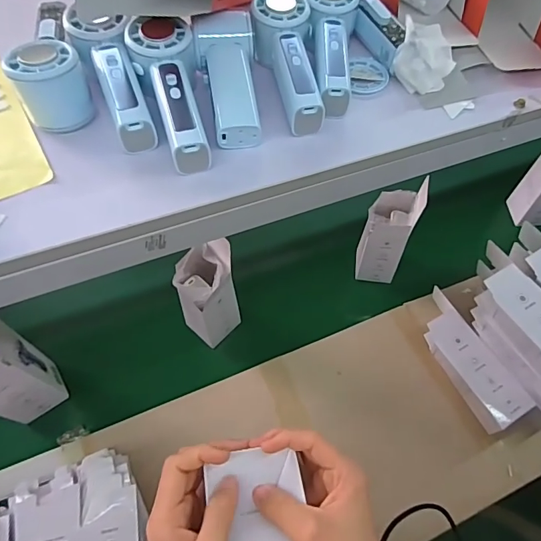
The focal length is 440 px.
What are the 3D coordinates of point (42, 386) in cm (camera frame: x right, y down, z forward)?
(-33.2, 16.9, 70.0)

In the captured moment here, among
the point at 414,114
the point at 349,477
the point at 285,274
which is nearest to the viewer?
the point at 349,477

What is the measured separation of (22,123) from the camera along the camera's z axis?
419 mm

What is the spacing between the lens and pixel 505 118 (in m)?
0.432

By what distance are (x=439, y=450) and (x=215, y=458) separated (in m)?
0.521

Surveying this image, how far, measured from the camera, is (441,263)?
3.294 ft

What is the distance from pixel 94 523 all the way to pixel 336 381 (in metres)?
0.395

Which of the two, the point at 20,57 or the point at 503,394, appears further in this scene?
the point at 503,394

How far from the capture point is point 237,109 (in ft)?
1.305

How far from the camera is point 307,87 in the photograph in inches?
15.48

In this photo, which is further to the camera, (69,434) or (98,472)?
(69,434)

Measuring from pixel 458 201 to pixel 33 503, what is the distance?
922mm

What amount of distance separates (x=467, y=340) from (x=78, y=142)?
0.637 meters

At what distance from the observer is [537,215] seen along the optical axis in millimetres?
857

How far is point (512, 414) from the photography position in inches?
25.96

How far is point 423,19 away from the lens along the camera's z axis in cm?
47.2

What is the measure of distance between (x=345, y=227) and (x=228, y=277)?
45.1 centimetres

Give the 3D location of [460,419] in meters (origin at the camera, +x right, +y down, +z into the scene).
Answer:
(0.320, 0.247, 0.727)

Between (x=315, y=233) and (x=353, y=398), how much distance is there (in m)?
0.430

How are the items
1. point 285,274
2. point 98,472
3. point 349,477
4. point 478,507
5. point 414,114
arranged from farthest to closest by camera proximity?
1. point 285,274
2. point 478,507
3. point 98,472
4. point 414,114
5. point 349,477

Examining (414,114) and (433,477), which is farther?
(433,477)

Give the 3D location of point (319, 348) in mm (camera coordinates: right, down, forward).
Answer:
(92, 135, 788)

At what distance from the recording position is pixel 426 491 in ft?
2.336
